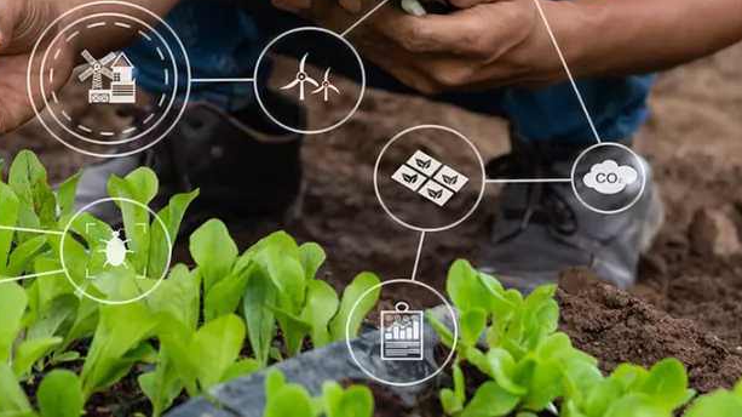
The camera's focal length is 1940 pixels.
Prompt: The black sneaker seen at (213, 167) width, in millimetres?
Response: Roughly 95 mm.

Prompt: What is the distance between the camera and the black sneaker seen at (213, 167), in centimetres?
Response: 157.3 cm or so.

